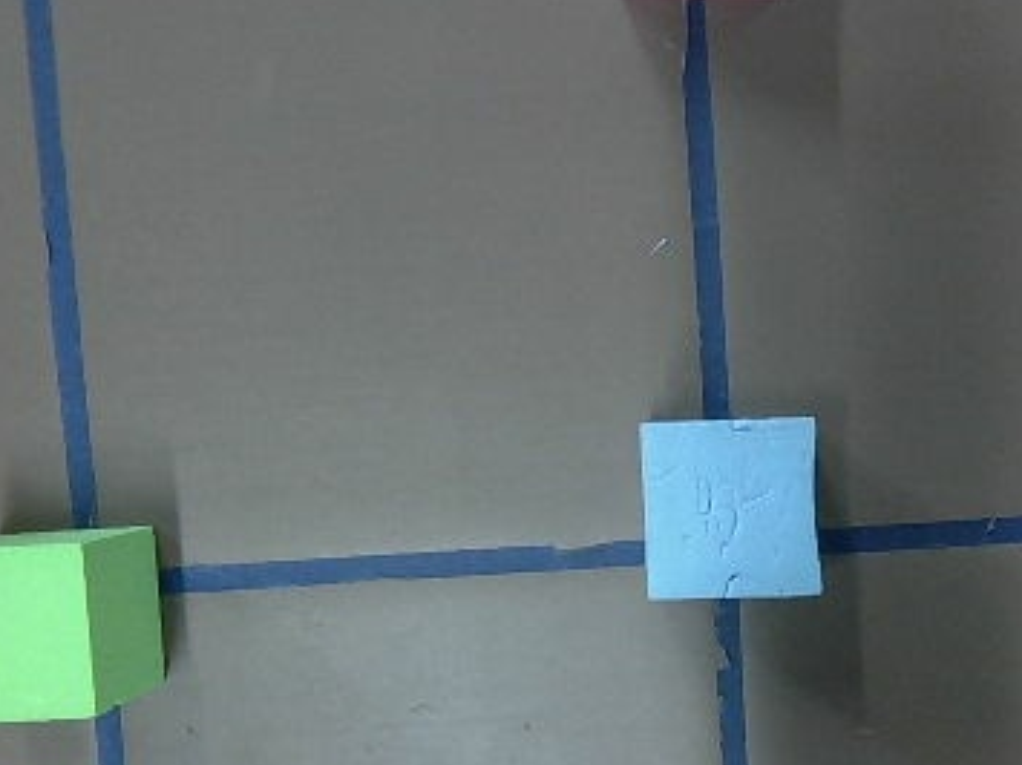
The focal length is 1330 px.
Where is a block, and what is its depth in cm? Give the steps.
Pixel: (35, 628)
Edge pixels: (30, 536), (43, 720)
Apparent size = √((43 - 30)² + (720 - 536)²) = 184 px
True size ≈ 6.2 cm
Distance from the camera = focal length × true size / apparent size = 1330 × 6.2 / 184 = 44.8 cm
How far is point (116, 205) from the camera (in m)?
0.494
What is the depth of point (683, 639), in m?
0.506
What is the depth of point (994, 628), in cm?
50.4
